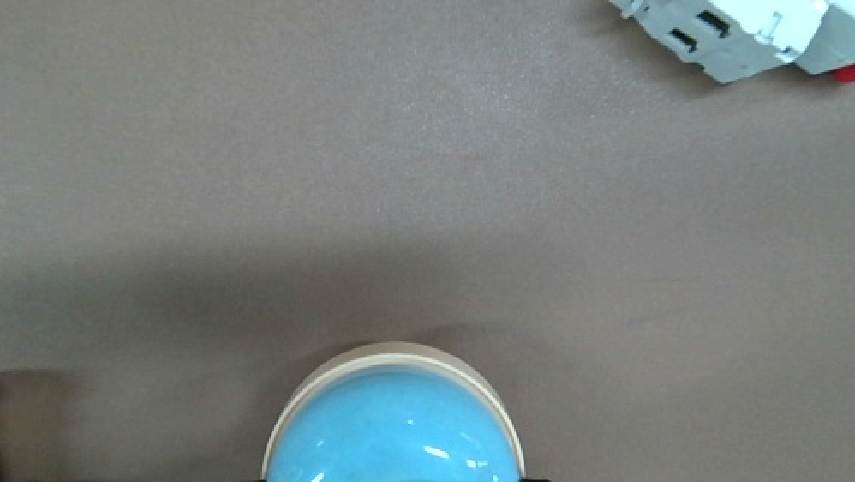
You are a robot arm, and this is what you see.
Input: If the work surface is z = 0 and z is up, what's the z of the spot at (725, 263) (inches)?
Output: 0.0
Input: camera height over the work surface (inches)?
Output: 7.4
